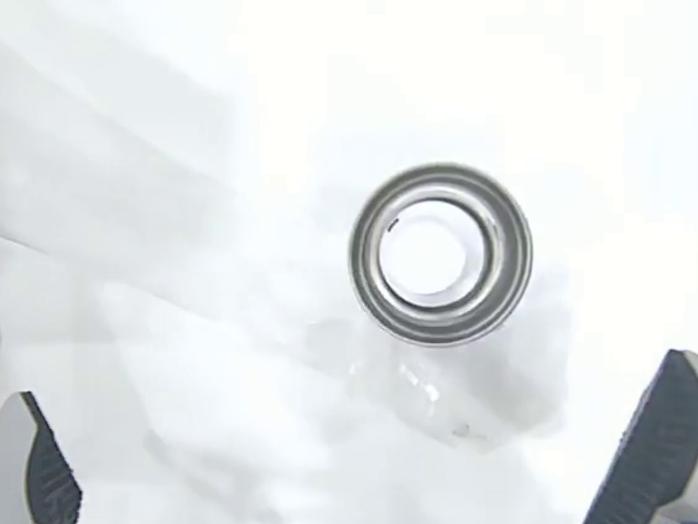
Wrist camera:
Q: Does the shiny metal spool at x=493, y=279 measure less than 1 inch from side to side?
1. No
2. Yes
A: 1.
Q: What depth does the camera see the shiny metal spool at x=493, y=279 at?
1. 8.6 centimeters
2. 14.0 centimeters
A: 2.
